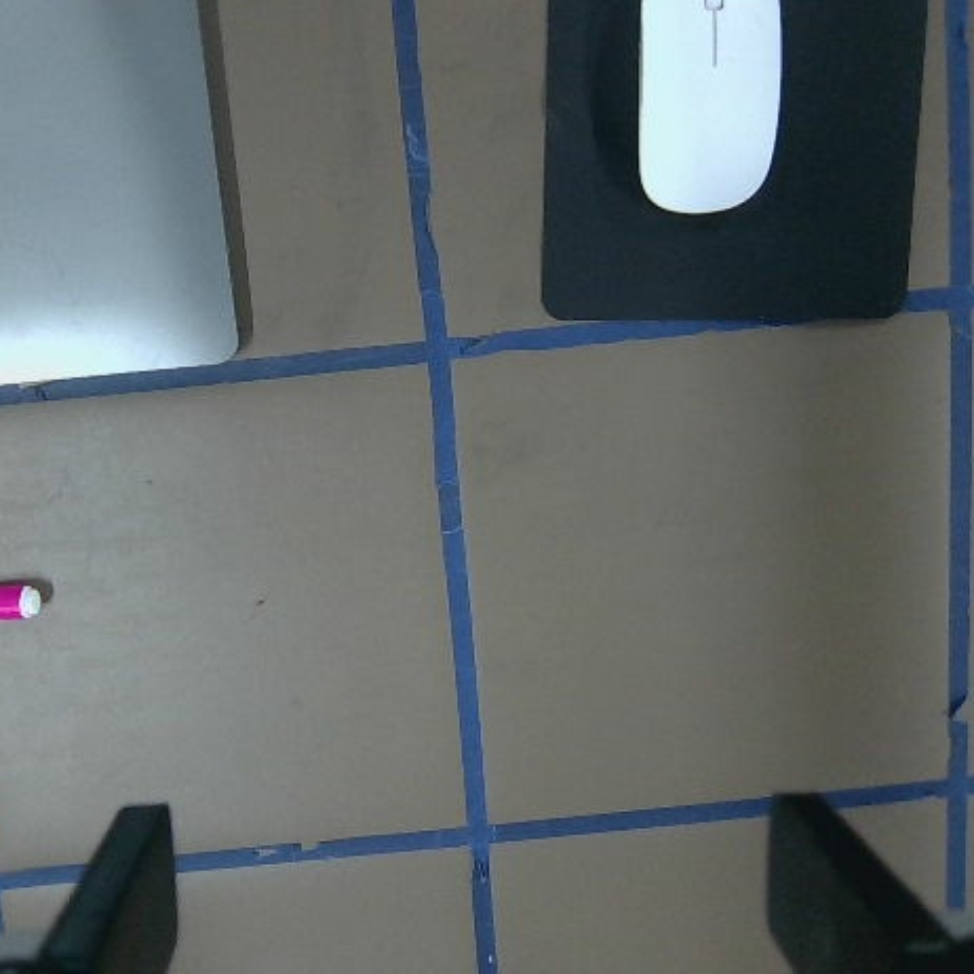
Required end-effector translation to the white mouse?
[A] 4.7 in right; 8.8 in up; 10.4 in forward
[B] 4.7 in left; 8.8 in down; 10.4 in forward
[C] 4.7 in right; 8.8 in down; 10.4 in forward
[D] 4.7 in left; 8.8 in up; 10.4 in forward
[A] 4.7 in right; 8.8 in up; 10.4 in forward
